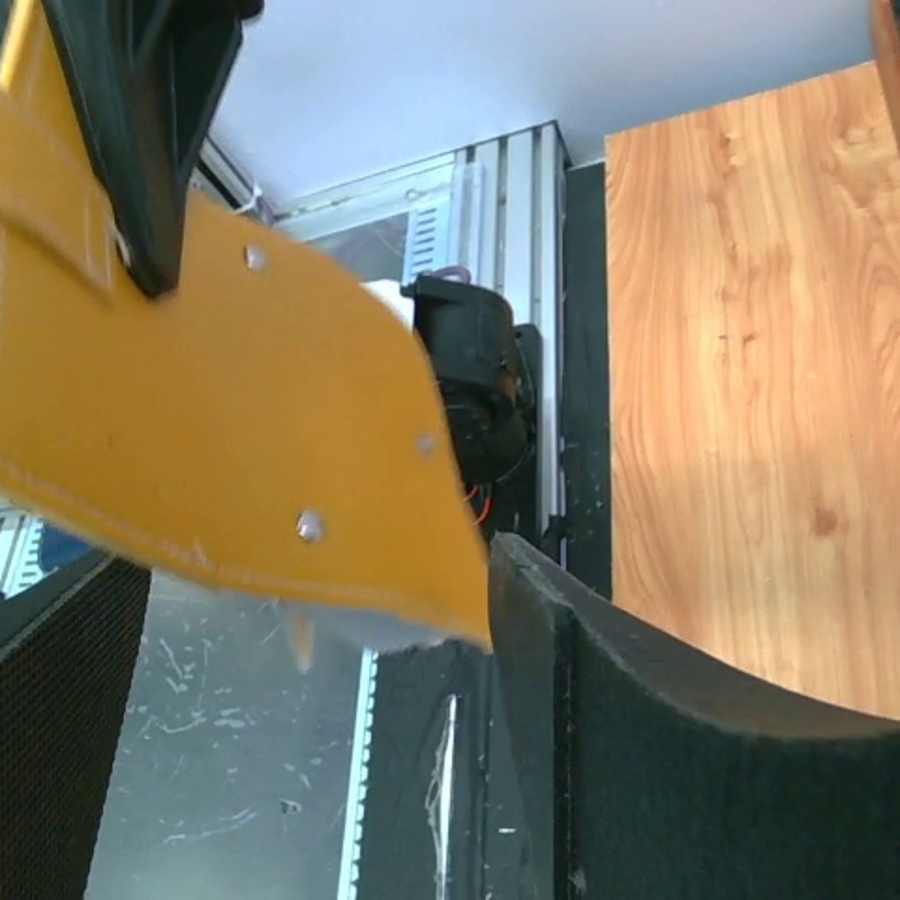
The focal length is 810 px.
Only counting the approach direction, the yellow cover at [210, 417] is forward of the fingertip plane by 0.018 meters.
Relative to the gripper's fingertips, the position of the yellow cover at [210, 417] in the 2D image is higher.
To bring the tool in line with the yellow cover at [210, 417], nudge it left.
